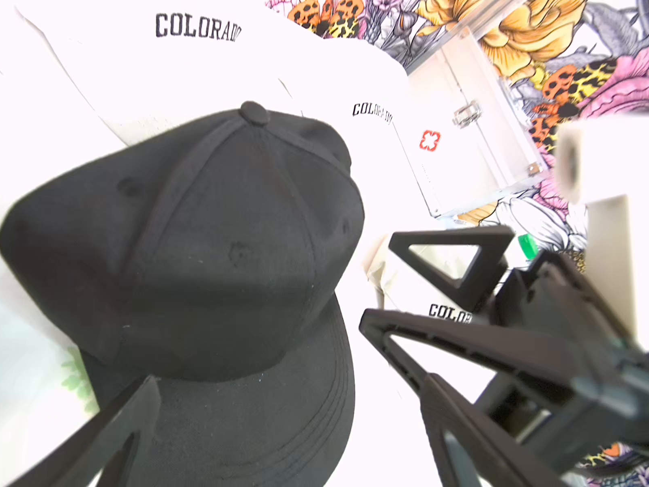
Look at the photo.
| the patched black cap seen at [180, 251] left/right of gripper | Left. |
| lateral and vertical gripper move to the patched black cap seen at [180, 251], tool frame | Left: 0.04m; up: 0.03m. |
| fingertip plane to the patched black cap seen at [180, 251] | 0.03m. |
